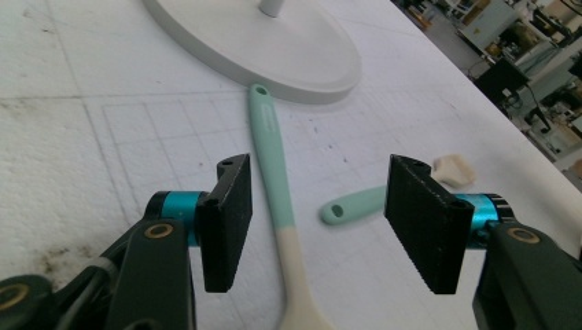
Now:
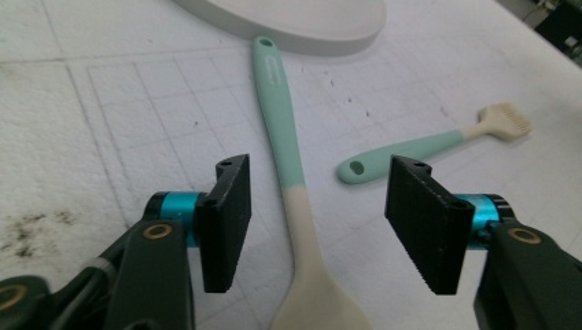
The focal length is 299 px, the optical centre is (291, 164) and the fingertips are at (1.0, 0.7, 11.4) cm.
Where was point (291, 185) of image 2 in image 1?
[283, 225]
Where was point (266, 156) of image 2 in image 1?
[261, 197]
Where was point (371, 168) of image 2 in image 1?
[348, 211]
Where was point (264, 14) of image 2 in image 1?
[259, 64]
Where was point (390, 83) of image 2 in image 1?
[363, 131]
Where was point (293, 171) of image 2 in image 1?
[284, 211]
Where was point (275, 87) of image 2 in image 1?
[269, 133]
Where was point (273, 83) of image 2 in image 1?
[268, 130]
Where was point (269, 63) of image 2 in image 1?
[265, 111]
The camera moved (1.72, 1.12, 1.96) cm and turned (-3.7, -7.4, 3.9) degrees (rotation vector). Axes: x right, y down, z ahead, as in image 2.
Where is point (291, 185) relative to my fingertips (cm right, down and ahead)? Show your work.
In image 1: (283, 225)
Lens distortion: small
Without the rotation = (283, 225) rotated by (3.7, 7.4, -3.9) degrees = (325, 204)
Shift in x = 325 - 291 = 34 px
Pixels from centre = 325 - 291 = 34 px
Depth = (focal length × move right - pixels from centre × move ahead) / shift = (299 × 1.72 - 34 × 1.96) / 34 = (514.28 - 66.64) / 34 = 447.64 / 34 = 13.2 cm
Right of the camera = (x - centre x) × depth / focal length = (291 - 291) × 13.2 / 299 = 0.0 cm
Down from the camera = (y - centre y) × depth / focal length = (185 - 164) × 13.2 / 299 = 0.9 cm
From the fingertips = (right, down, depth) - fingertips = (0.0, 0.9, 13.2) - (1.0, 0.7, 11.4) = (-1.0, 0.2, 1.8) cm
Would closing now pinch that exact spot? no
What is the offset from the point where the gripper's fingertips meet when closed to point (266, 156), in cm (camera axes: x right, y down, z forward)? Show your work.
In image 1: (261, 197)
Lens distortion: small
Without the rotation = (261, 197) rotated by (3.7, 7.4, -3.9) degrees = (301, 178)
Shift in x = 301 - 266 = 35 px
Pixels from centre = 301 - 291 = 10 px
Depth = (focal length × move right - pixels from centre × move ahead) / shift = (299 × 1.72 - 10 × 1.96) / 35 = (514.28 - 19.6) / 35 = 494.68 / 35 = 14.1 cm
Right of the camera = (x - centre x) × depth / focal length = (266 - 291) × 14.1 / 299 = -1.2 cm
Down from the camera = (y - centre y) × depth / focal length = (156 - 164) × 14.1 / 299 = -0.4 cm
From the fingertips = (right, down, depth) - fingertips = (-1.2, -0.4, 14.1) - (1.0, 0.7, 11.4) = (-2.2, -1.1, 2.7) cm
Would closing now pinch that exact spot? no
